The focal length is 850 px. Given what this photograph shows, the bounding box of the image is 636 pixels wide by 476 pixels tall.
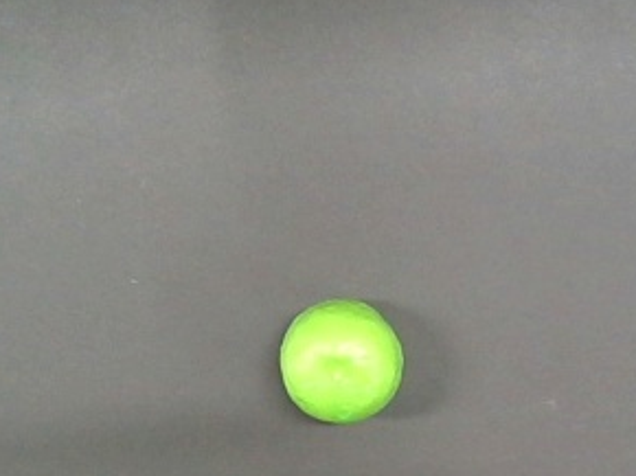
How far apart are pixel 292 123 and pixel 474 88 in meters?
0.12

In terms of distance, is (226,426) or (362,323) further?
(226,426)

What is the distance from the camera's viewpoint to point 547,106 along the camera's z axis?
21.43 inches

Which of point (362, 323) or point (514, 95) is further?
point (514, 95)

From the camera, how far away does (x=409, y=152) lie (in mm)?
557

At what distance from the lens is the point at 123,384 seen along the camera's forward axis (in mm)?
593

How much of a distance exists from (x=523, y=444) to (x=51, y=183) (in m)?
0.36

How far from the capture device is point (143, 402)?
593 mm

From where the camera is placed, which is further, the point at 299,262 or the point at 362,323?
the point at 299,262

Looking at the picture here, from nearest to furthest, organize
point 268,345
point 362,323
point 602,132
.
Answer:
point 362,323
point 602,132
point 268,345

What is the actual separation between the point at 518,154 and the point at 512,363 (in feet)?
0.45

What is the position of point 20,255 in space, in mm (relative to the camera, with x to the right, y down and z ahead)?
(-197, 14, 593)

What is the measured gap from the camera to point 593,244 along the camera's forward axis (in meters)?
0.55

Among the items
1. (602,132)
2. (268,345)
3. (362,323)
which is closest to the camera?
(362,323)

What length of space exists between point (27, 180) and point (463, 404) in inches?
12.84

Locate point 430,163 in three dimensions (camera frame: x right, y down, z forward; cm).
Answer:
(7.4, -4.7, 55.6)

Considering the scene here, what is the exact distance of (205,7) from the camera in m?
0.56

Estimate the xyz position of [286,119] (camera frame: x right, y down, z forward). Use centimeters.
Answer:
(-1.9, -7.5, 56.5)

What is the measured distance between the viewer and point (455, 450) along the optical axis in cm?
57.0

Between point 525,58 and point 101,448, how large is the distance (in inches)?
15.31

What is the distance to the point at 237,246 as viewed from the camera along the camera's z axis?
0.58 meters

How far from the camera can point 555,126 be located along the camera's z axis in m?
0.55

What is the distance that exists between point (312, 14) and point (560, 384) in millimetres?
291
